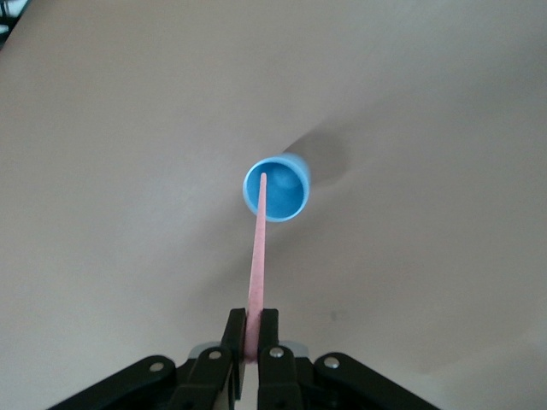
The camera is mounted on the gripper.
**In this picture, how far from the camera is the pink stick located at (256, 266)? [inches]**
Approx. 7.7 inches.

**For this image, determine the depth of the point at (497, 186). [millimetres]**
Approx. 444 millimetres.

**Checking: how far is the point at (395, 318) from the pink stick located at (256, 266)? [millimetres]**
Approx. 431 millimetres.

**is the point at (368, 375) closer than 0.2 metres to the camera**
Yep.

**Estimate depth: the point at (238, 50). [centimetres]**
Approx. 45.1 centimetres.

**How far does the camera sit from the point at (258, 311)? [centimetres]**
Approx. 16.0 centimetres.

